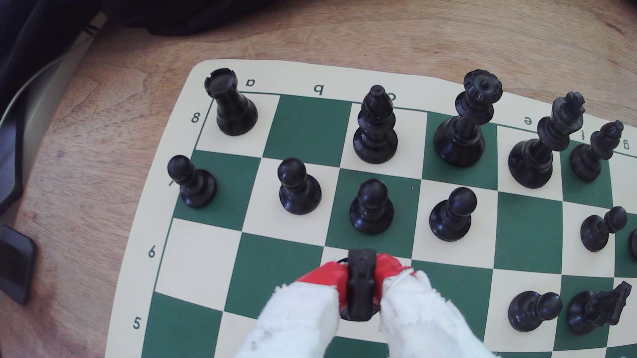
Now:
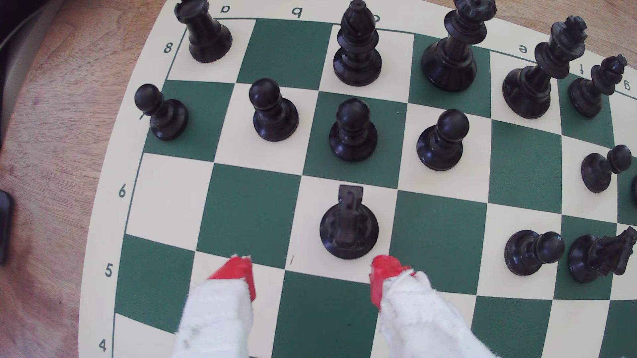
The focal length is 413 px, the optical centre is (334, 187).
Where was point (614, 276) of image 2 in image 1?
[610, 327]
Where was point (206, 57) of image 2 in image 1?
[233, 130]
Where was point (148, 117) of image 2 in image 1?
[178, 185]
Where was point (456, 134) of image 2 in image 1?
[464, 210]
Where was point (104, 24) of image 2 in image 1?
[129, 85]
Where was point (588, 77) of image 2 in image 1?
[589, 142]
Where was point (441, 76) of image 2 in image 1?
[452, 153]
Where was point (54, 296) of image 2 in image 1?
[79, 341]
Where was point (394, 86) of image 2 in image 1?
[409, 163]
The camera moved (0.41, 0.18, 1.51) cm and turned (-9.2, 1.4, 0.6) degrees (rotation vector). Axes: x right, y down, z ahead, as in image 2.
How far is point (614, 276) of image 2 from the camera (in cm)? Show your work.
Match in image 1: (610, 327)
Lens distortion: too large to triangulate
Estimated depth ≈ 14.4 cm
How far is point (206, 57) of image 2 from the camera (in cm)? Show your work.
Match in image 1: (233, 130)
Lens distortion: too large to triangulate
Estimated depth ≈ 17.2 cm
